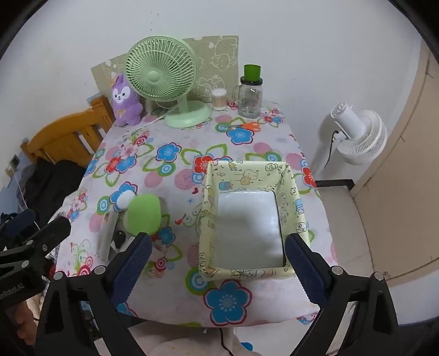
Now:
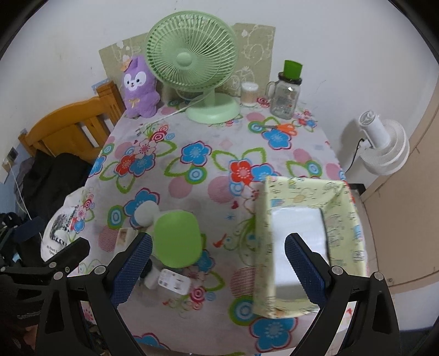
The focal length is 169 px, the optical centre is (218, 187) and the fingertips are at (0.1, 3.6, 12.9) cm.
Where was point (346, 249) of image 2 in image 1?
[291, 223]
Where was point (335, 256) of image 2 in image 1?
[284, 232]
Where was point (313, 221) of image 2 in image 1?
[266, 203]
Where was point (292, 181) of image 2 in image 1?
[232, 164]
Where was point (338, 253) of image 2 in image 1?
[286, 228]
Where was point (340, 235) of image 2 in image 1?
[286, 211]
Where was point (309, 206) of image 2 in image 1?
[260, 188]
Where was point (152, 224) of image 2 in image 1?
[129, 208]
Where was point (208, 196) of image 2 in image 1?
[174, 184]
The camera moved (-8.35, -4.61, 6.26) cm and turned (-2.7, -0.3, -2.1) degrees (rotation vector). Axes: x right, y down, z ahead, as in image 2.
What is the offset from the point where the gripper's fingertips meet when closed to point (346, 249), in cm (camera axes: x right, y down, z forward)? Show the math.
In image 1: (291, 223)
Lens distortion: too large to triangulate
Depth by eye ≈ 19.8 cm
Right of the camera ≈ 20.4 cm
Down from the camera ≈ 9.9 cm
From the fingertips = (right, down, depth) − fingertips = (20.4, 9.9, 19.8) − (0.1, 3.6, 12.9) = (20.3, 6.3, 6.9) cm
If I closed now, would that point be between the fingertips? no
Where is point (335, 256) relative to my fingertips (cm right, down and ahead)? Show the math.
In image 1: (284, 232)
Lens distortion: too large to triangulate
Depth by eye ≈ 22.3 cm
Right of the camera ≈ 20.2 cm
Down from the camera ≈ 11.9 cm
From the fingertips = (right, down, depth) − fingertips = (20.2, 11.9, 22.3) − (0.1, 3.6, 12.9) = (20.1, 8.3, 9.4) cm
If I closed now, would that point be between the fingertips? no
